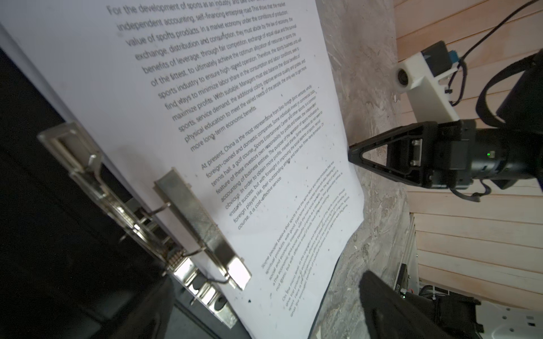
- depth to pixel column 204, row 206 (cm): 11.2
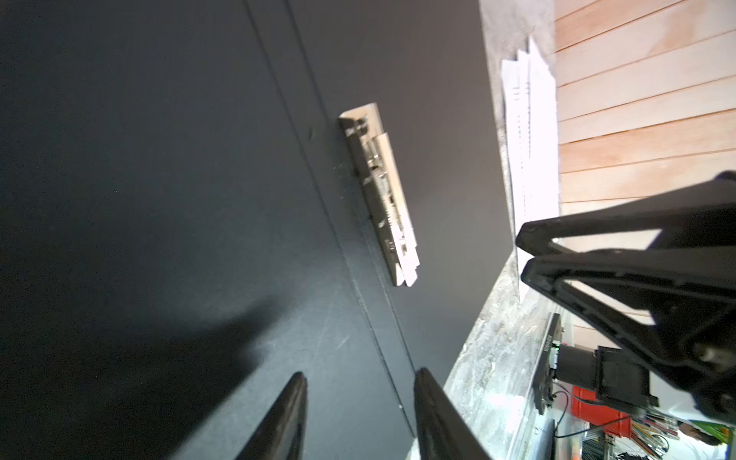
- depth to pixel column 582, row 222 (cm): 12.1
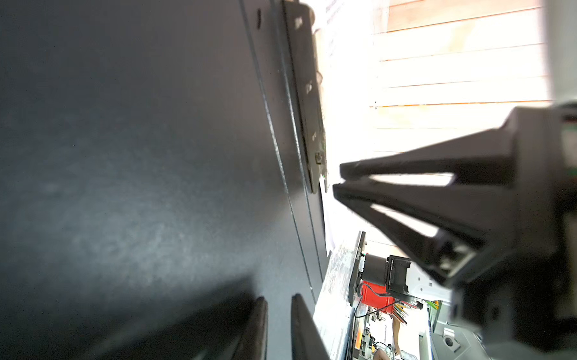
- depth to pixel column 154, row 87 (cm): 4.3
